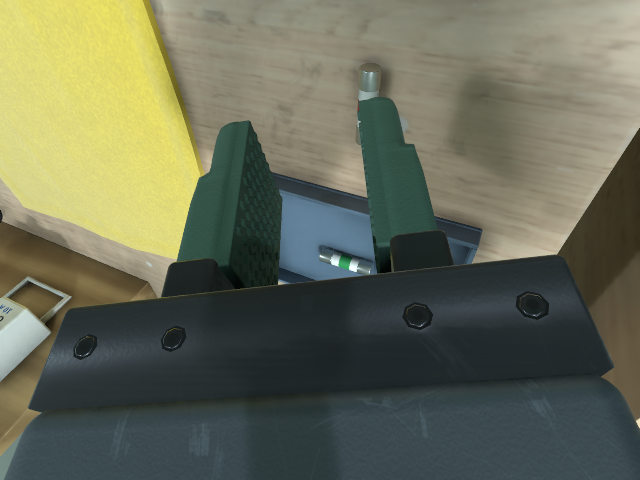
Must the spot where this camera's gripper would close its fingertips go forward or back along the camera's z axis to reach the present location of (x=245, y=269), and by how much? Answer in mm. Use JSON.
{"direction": "back", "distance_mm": 35}

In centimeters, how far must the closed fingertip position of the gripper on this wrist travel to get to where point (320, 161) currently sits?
10.1

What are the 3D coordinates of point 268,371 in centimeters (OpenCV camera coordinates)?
(-0.8, 2.1, 6.2)

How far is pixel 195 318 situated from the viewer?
70 mm

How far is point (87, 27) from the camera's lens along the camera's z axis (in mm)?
228

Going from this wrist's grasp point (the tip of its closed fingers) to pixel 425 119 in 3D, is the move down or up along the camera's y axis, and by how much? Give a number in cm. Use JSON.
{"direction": "up", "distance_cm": 2.9}

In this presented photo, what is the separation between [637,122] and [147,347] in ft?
0.605

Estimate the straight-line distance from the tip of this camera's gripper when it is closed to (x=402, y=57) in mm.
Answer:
75

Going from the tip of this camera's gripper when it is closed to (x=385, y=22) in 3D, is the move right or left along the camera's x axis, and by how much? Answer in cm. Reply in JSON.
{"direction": "right", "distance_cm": 2.9}

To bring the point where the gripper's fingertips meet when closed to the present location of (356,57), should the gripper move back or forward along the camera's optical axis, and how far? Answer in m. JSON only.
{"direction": "forward", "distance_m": 0.048}

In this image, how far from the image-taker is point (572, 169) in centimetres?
16.9

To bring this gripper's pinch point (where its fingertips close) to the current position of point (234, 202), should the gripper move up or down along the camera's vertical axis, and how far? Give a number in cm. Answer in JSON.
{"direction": "down", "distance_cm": 1.9}

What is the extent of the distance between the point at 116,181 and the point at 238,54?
19.8 cm

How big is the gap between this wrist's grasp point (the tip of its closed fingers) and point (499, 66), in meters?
0.089

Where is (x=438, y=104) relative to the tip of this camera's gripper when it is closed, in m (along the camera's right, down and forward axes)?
(0.056, -0.034, 0.046)

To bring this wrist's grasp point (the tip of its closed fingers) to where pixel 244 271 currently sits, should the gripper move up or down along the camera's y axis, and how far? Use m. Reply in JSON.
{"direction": "down", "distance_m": 0.036}

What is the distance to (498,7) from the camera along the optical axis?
14.1 cm

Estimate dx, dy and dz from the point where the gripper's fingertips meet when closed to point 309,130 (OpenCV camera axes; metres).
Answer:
(-0.004, -0.034, 0.087)

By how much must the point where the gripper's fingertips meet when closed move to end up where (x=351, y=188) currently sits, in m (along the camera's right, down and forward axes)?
(0.021, -0.003, 0.103)

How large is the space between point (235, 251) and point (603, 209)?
1.638 ft
